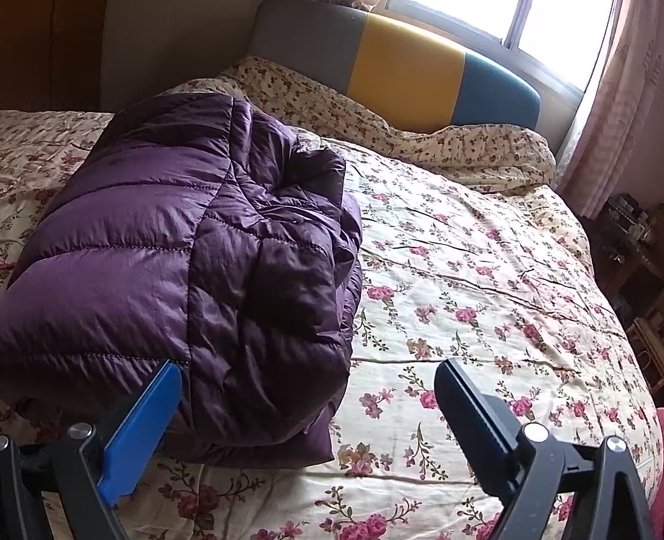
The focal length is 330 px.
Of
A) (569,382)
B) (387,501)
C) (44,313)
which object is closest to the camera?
(44,313)

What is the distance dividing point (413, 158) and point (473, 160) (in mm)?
242

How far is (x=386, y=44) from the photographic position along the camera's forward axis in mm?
928

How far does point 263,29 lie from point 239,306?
1152 millimetres

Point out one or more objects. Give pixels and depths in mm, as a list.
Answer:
- headboard (408, 66): 957 mm

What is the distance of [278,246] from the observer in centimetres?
17.3

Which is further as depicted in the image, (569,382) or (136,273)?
(569,382)

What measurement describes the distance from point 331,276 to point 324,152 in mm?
143

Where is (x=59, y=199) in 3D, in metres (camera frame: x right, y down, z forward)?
(-0.190, -0.051, 0.170)

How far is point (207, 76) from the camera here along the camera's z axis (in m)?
1.263

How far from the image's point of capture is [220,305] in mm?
154

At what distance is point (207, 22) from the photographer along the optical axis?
109.7cm

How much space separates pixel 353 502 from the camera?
0.533ft

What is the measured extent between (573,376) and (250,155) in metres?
0.428

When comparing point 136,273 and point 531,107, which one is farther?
point 531,107

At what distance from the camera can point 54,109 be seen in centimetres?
100.7

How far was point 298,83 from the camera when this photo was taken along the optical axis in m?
0.967

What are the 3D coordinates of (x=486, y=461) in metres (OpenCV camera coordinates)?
(0.043, 0.051, 0.071)
